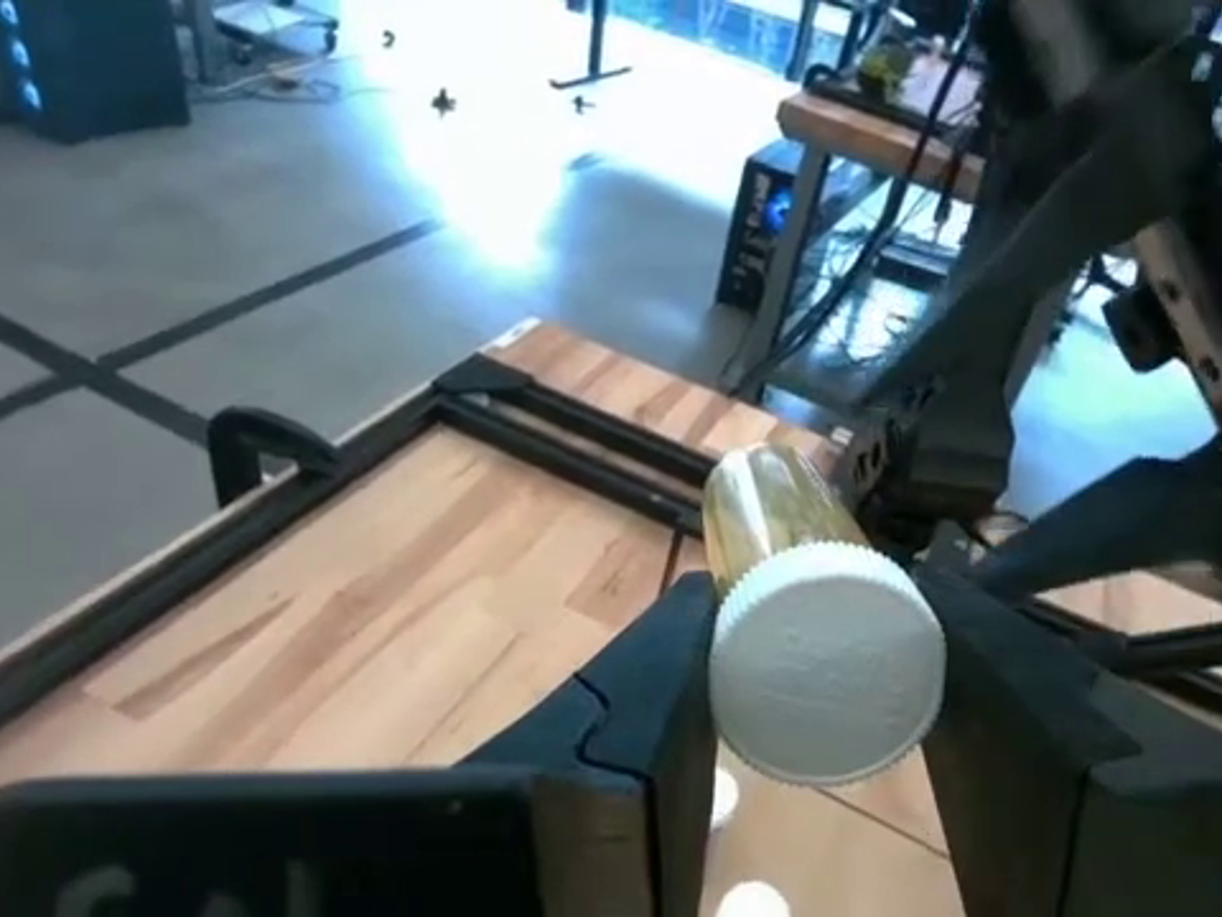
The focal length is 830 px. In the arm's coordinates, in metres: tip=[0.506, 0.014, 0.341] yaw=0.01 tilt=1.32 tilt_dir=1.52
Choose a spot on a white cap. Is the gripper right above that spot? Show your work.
White cap: at (828, 645)
Where the gripper would land: below the picture
Gap right in the picture ≈ -0.003 m
Gap up in the picture ≈ -0.018 m (measured parallel to the ground, though from here the point appears above the landing spot)
Picture right, in the arm's axes = (cos(yaw), sin(yaw)) = (cos(0.01), sin(0.01)) = (1.000, 0.010)
Picture up, in the arm's axes = (-sin(yaw), cos(yaw)) = (-0.010, 1.000)
Move = gap right × picture right + gap up × picture up = -0.003 × (1.000, 0.010) + (-0.018) × (-0.010, 1.000) = (-0.003, -0.018) m
New position = tip + move = (0.506, 0.014) + (-0.003, -0.018) = (0.503, -0.004) m
Distance to move = √((-0.003)² + (-0.018)²) = 0.018 m
Lined up (within 0.02 m)? 0.018 < 0.02, so yes
